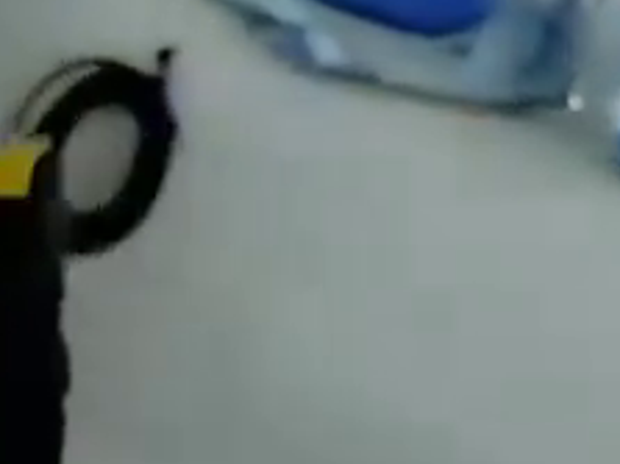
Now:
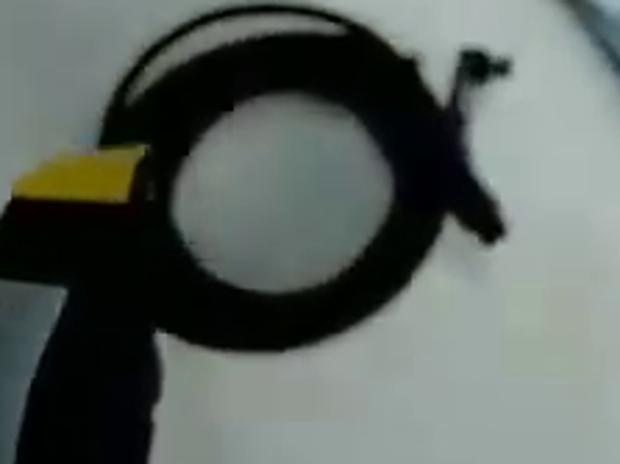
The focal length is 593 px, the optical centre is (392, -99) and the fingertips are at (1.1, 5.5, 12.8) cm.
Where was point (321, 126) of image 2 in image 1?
[106, 120]
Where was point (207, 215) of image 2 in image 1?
[67, 185]
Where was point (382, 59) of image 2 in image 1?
[126, 74]
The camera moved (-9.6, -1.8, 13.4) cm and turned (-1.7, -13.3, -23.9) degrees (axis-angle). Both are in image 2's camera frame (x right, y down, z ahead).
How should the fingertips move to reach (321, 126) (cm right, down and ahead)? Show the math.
In image 1: (106, 120)
Lens distortion: noticeable, but triangulation still works here
Without the rotation = (106, 120) rotated by (1.7, 13.3, 23.9) degrees = (207, -12)
Parallax in y = -12 - 126 = -138 px
Pixels from centre = -12 - (-99) = 87 px
Depth = (focal length * move down - pixels from centre * move ahead) / parallax = (593 * (-1.8) - 87 * 13.4) / (-138) = (-1067.4 - 1165.8) / (-138) = -2233.2 / (-138) = 16.2 cm
Right of the camera: about -2.1 cm
Down from the camera: about 6.5 cm
From the fingertips = (right, down, depth) - fingertips = (-2.1, 6.5, 16.2) - (1.1, 5.5, 12.8) = (-3.2, 1.0, 3.4) cm
Between the fingers? no
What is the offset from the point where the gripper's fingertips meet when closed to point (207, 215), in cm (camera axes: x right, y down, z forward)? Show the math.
In image 1: (67, 185)
Lens distortion: noticeable, but triangulation still works here
Without the rotation = (67, 185) rotated by (1.7, 13.3, 23.9) degrees = (157, 24)
Parallax in y = 24 - 215 = -191 px
Pixels from centre = 24 - (-99) = 123 px
Depth = (focal length * move down - pixels from centre * move ahead) / parallax = (593 * (-1.8) - 123 * 13.4) / (-191) = (-1067.4 - 1648.2) / (-191) = -2715.6 / (-191) = 14.2 cm
Right of the camera: about -5.1 cm
Down from the camera: about 8.7 cm
From the fingertips = (right, down, depth) - fingertips = (-5.1, 8.7, 14.2) - (1.1, 5.5, 12.8) = (-6.2, 3.2, 1.4) cm
Between the fingers? no
